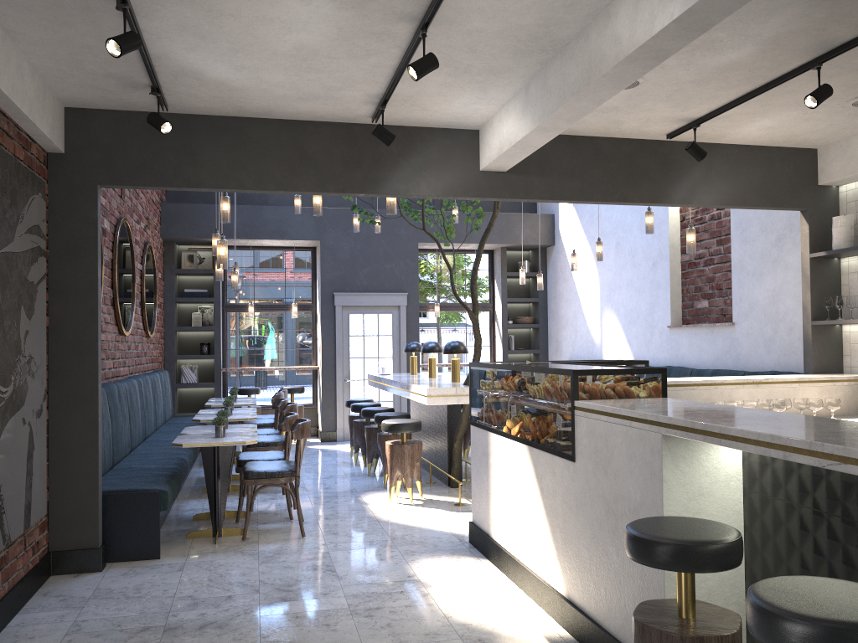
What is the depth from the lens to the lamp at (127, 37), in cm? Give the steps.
Opposite edges: (121, 6), (140, 47)
Actual size across the view ≈ 20.0 cm
Apparent size = √((140 − 121)² + (47 − 6)²) = 45 px
Focal length ≈ 740 px
Distance = focal length × actual size / apparent size = 740 × 20.0 / 45 = 328.9 cm
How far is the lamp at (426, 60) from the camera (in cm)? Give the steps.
Opposite edges: (422, 33), (437, 67)
Actual size across the view ≈ 18.3 cm
Apparent size = √((437 − 422)² + (67 − 33)²) = 37 px
Distance = focal length × actual size / apparent size = 740 × 18.3 / 37 = 366.0 cm
